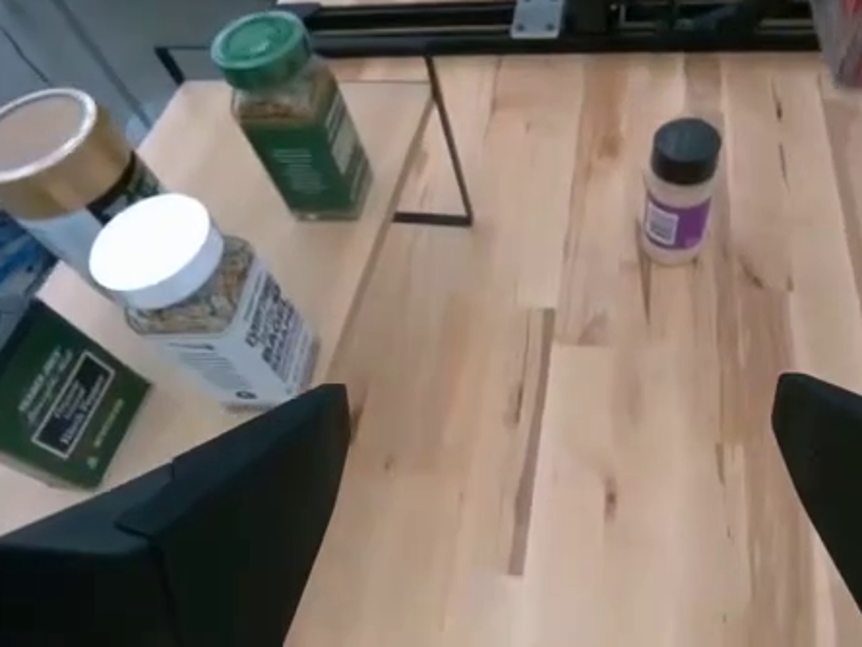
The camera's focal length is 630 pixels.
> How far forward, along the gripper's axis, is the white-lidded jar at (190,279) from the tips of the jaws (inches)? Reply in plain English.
In the gripper's forward direction, the gap from the tips to the white-lidded jar at (190,279) measures 4.5 inches.
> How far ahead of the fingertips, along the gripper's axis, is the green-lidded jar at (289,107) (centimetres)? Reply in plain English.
The green-lidded jar at (289,107) lies ahead of the gripper tips, along the gripper axis, by 21.7 centimetres.
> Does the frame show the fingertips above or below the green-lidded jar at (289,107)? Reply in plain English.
The fingertips appear below the green-lidded jar at (289,107) in the frame.
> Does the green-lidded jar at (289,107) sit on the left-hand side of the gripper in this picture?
yes
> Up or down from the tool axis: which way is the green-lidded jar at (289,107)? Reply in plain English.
In gripper coordinates, pointing straight at the green-lidded jar at (289,107) requires the gripper to move up.
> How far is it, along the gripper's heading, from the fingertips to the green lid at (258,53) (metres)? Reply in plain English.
Only counting the approach direction, the green lid at (258,53) is forward of the fingertip plane by 0.209 metres.
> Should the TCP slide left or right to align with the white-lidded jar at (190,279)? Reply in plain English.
The white-lidded jar at (190,279) is positioned to the gripper's left.
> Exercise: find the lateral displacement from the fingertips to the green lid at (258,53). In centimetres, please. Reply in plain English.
Seen from the wrist camera, the green lid at (258,53) is offset from the fingertips by 12.2 centimetres left.
